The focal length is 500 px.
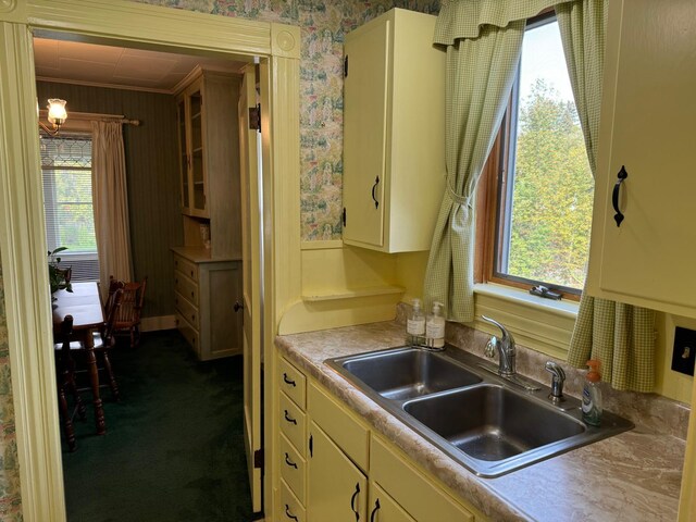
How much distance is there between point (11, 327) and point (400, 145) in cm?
155

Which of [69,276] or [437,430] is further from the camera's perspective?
[69,276]

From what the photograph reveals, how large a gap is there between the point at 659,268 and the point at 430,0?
5.03 feet

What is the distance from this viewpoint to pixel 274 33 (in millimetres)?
2012

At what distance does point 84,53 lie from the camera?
3.81 metres

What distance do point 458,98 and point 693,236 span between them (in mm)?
1115

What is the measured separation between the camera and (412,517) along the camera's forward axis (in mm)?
1298

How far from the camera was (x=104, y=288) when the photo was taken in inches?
201

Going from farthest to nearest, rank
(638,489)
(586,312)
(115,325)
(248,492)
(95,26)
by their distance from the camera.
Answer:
(115,325) > (248,492) > (95,26) > (586,312) > (638,489)

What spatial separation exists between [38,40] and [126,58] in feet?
2.02

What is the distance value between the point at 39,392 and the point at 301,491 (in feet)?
3.49

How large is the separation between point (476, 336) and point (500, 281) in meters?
0.24

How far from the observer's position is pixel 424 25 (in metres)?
1.89

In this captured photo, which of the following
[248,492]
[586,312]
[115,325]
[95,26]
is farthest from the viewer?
[115,325]

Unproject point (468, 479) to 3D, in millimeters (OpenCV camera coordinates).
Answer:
(268, 485, 1113)

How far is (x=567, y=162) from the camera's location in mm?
1701

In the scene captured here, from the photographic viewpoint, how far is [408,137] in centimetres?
191

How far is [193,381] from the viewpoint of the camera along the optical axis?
4043mm

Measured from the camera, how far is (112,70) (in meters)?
4.33

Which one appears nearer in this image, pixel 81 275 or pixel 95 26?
pixel 95 26

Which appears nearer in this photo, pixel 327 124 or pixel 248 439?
pixel 327 124

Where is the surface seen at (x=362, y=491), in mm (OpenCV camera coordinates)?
(45, 705, 1532)

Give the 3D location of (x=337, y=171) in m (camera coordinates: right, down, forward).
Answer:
(-0.05, -0.40, 2.24)
